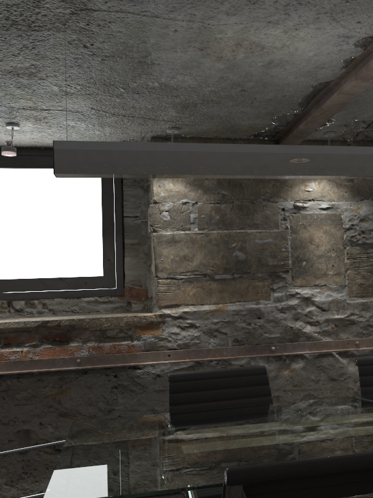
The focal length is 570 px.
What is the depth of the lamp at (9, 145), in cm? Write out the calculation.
Opposite edges: (12, 121), (8, 157)
Real size ≈ 19.6 cm
Apparent size = √((12 - 8)² + (157 - 121)²) = 36 px
Distance = focal length · real size / apparent size = 570 · 19.6 / 36 = 310.3 cm
